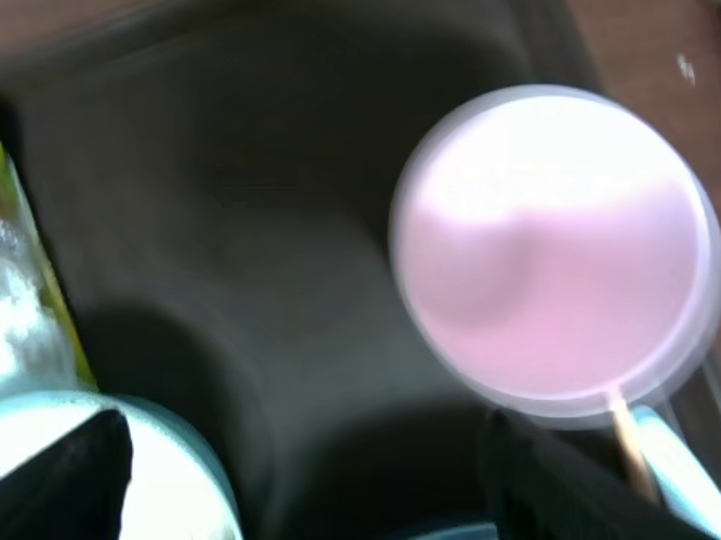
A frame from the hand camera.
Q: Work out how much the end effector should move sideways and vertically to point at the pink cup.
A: Right 0.068 meters and up 0.009 meters.
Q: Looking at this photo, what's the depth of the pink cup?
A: 0.139 meters.
